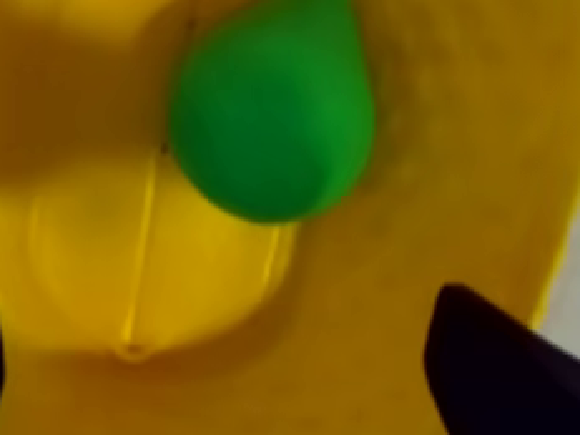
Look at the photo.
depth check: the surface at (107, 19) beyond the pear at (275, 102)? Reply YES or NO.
YES
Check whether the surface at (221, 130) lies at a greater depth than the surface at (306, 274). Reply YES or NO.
NO
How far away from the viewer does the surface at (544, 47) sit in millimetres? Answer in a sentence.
Measured from the camera, the surface at (544, 47) is 168 mm away.
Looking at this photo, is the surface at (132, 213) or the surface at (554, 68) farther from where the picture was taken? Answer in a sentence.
Given the surface at (132, 213) and the surface at (554, 68), the farther one from the lens is the surface at (132, 213).
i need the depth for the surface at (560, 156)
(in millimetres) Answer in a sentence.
The surface at (560, 156) is at a depth of 165 mm.
